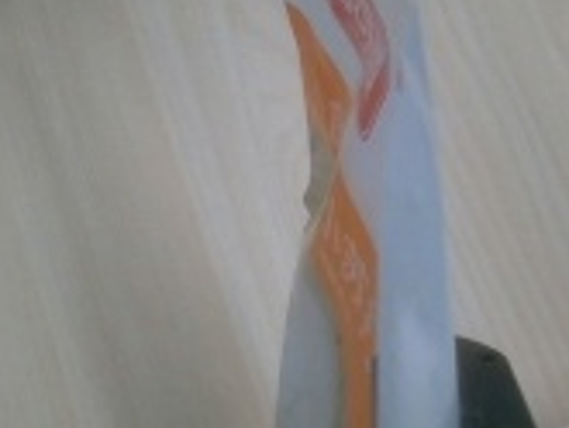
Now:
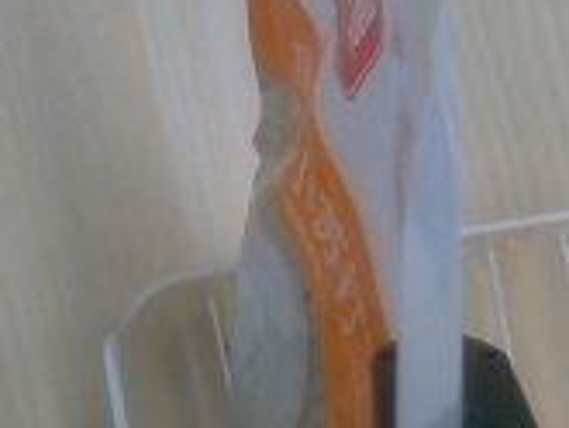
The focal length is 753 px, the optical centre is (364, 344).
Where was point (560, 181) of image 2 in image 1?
out of view
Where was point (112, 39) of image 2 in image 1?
[200, 307]
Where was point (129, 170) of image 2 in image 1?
[225, 419]
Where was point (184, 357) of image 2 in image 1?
out of view
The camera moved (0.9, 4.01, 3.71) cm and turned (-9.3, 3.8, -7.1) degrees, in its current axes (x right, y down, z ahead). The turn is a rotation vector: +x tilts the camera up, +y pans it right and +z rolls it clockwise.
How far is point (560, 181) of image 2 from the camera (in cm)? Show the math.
Match in image 1: out of view, so can't triangulate
Depth ≈ 35.3 cm
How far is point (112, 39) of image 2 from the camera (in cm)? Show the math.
Match in image 1: (200, 307)
Lens distortion: small
Corrected for the turn = (200, 307) rotated by (9.3, -3.8, 7.1) degrees = (156, 157)
Disparity in y = 157 - 39 = 118 px
Pixels from centre = 157 - 344 = -187 px
Depth = (focal length * move down - pixels from centre * move ahead) / disparity = (753 * 4.01 - (-187) * 3.71) / 118 = (3019.53 - (-693.77)) / 118 = 3713.3 / 118 = 31.5 cm
